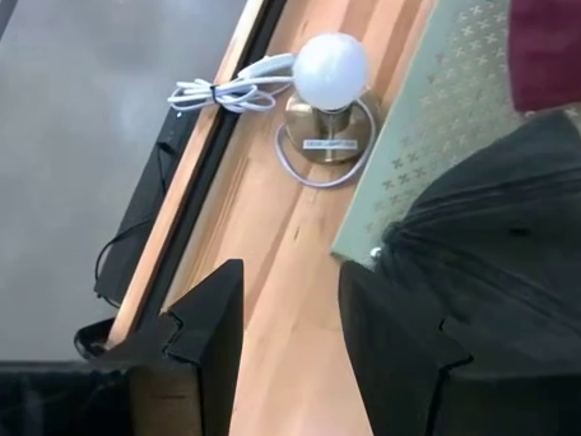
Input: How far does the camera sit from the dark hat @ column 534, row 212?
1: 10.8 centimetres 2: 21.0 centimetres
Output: 2
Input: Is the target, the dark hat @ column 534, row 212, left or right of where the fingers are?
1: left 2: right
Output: 2
